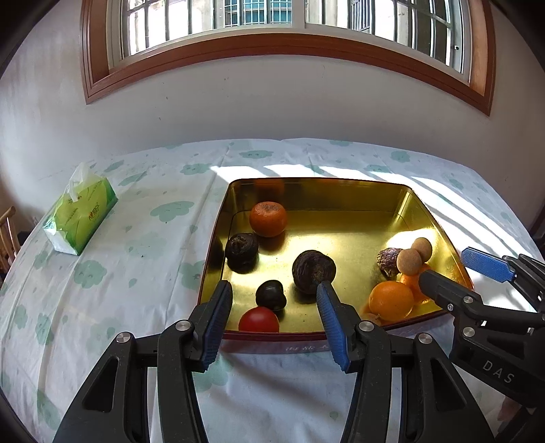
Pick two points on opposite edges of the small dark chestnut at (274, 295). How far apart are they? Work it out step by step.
Real span ≈ 2.6 cm
Edges: (257, 288), (286, 301)
Span in pixels = sqrt((286 - 257)^2 + (301 - 288)^2) = 32 px
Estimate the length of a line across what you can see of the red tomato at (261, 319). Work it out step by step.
Real span ≈ 2.8 cm
Edges: (240, 318), (278, 320)
Span in pixels = sqrt((278 - 240)^2 + (320 - 318)^2) = 38 px
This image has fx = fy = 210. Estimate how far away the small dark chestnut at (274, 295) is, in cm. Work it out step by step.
Depth = focal length * real span / span in pixels = 210 * 2.6 / 32 = 17.1 cm
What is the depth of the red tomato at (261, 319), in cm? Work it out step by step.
Depth = focal length * real span / span in pixels = 210 * 2.8 / 38 = 15.5 cm
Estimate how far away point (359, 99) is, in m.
0.478
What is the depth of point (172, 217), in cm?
26.4
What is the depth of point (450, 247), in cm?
15.8
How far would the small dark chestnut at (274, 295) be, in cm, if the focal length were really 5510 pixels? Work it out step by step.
Depth = focal length * real span / span in pixels = 5510 * 2.6 / 32 = 447.7 cm
